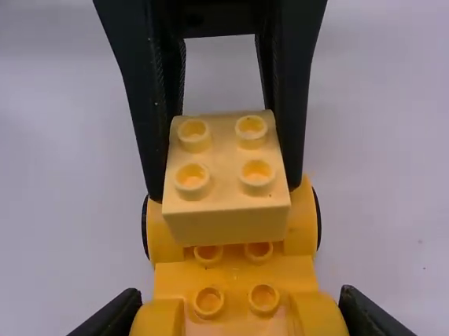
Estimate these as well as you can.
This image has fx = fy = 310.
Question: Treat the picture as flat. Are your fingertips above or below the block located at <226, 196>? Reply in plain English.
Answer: In the picture, the fingertips are below the block located at <226, 196>.

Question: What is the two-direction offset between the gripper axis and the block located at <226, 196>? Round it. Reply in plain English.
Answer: Lining up the fingers on the block located at <226, 196> means moving them 0 cm left and 4 cm up.

